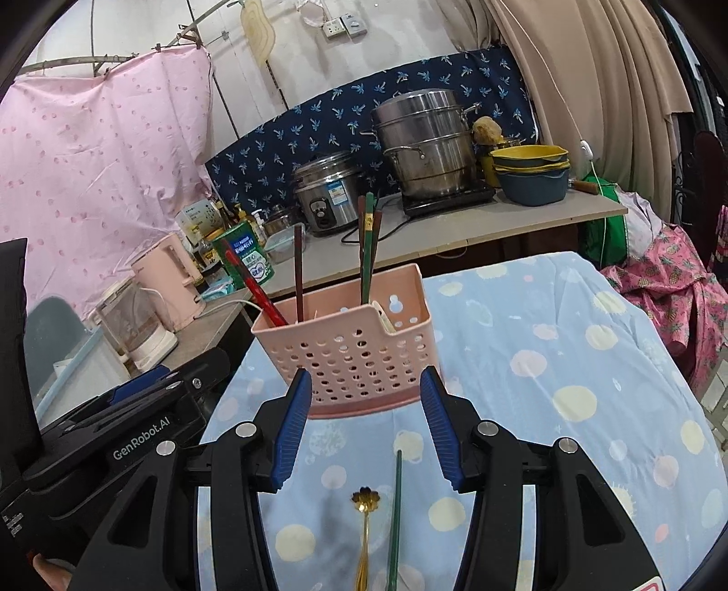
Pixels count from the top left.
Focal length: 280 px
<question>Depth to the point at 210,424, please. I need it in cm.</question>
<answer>Around 38 centimetres.</answer>
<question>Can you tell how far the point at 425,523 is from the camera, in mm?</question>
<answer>Around 195 millimetres.</answer>
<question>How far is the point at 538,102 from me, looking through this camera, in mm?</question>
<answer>Around 681 millimetres.</answer>
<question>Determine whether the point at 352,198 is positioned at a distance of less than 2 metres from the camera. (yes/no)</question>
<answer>Yes.</answer>
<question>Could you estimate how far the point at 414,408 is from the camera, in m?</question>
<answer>Around 0.31 metres.</answer>
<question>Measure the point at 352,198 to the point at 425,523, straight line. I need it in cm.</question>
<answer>Around 88 centimetres.</answer>
